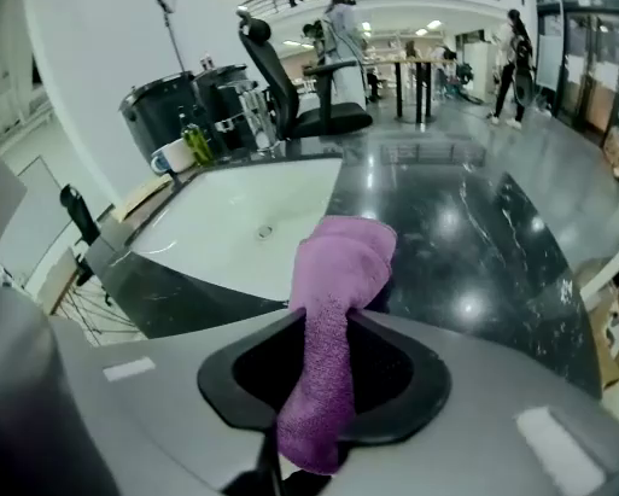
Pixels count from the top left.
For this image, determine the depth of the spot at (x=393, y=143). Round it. 31 cm
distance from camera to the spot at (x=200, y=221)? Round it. 29 cm
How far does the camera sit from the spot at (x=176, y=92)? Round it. 82 cm
